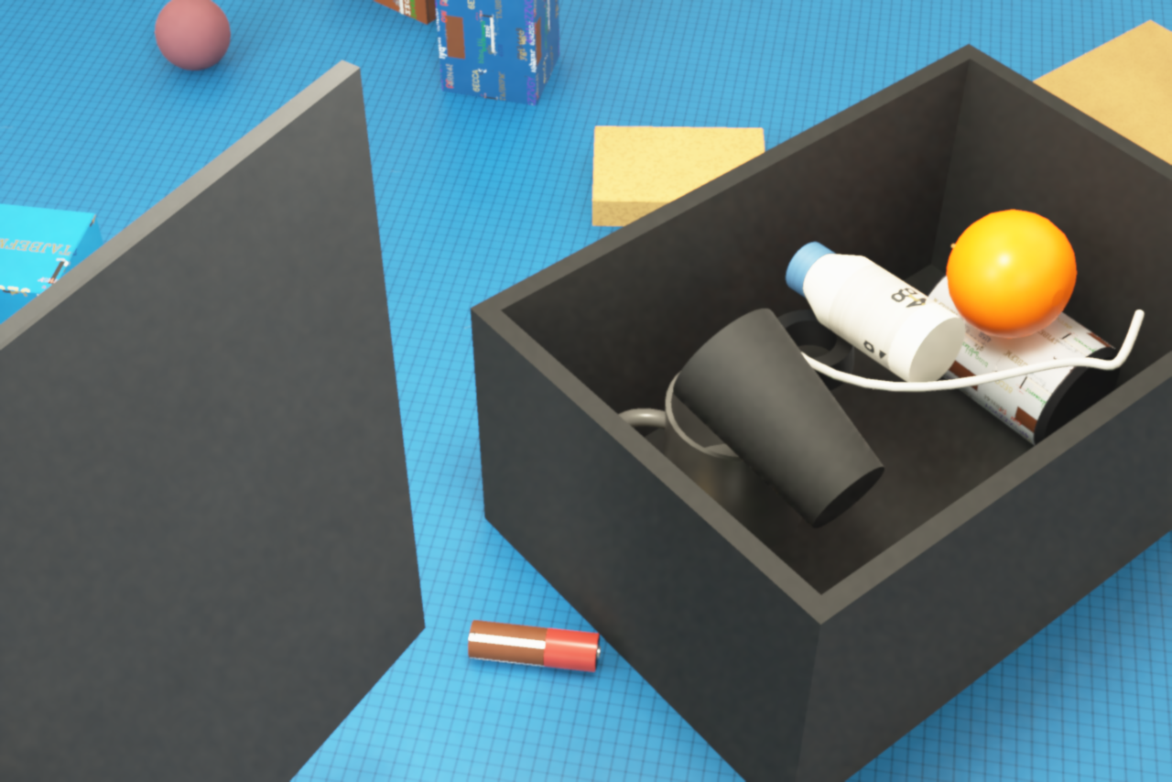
Which one is farther, camera-wise: the box at (660, 166) or the battery at (534, 646)? -> box
distance camera the spot at pixel (987, 664)
In cm, please. Just the number. -> 92.4
Which of the bottle at (877, 313) and the spot at pixel (973, 406) is at the front, depth-wise? -> bottle at (877, 313)
How far into the scene is the cup at (779, 418), counting from the camera (cm)? Just the number. -> 87.8
How far is the spot at pixel (201, 620) from me, looking through this camera (cm)? Just the number. -> 64.2
